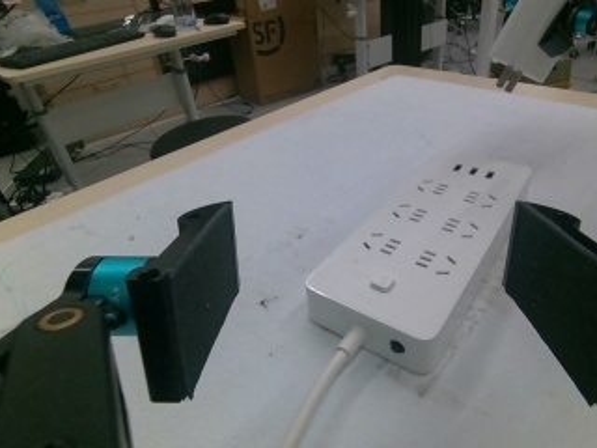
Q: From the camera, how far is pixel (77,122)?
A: 170.8cm
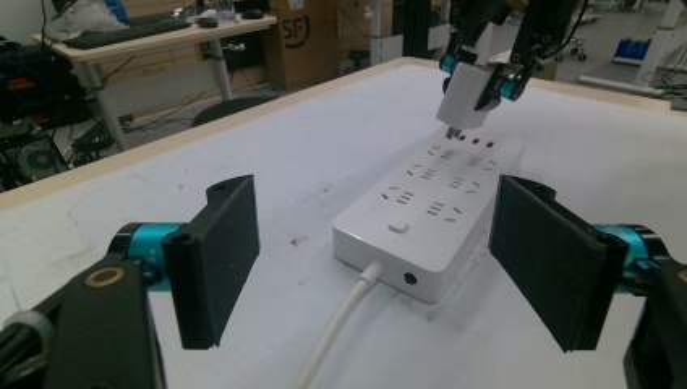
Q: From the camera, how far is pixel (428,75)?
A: 64.3cm
